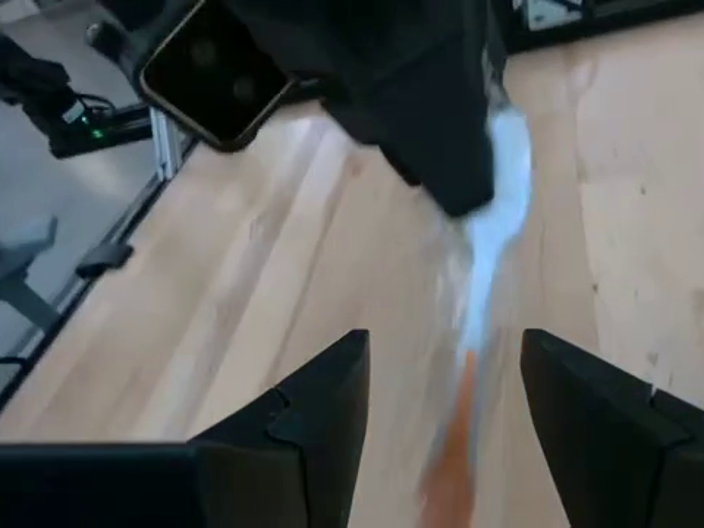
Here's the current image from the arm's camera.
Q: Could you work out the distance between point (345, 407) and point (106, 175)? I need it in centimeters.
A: The distance is about 66.2cm.
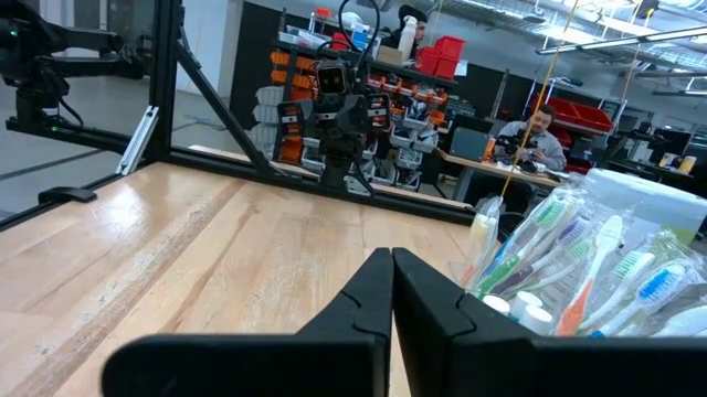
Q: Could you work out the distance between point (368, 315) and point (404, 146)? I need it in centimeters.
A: The distance is about 233.7cm.
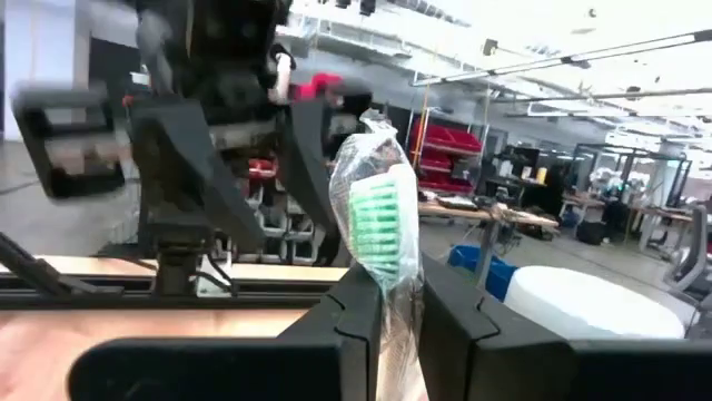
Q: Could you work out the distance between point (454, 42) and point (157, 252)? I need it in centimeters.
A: The distance is about 505.4cm.
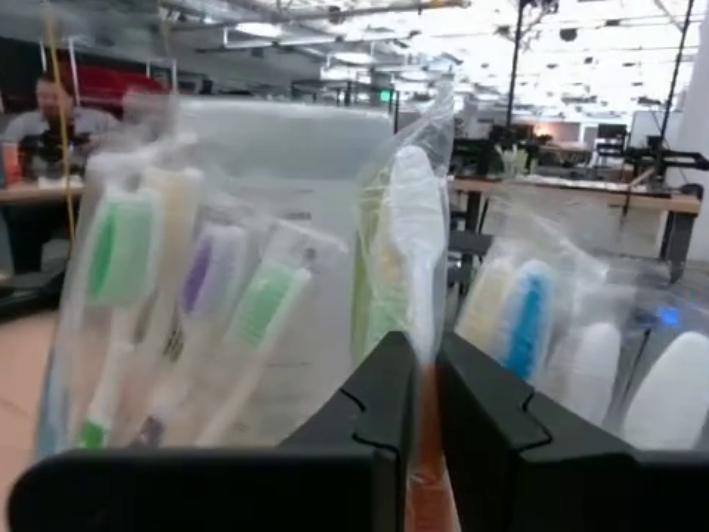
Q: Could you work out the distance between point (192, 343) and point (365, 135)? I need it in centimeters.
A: The distance is about 11.2cm.
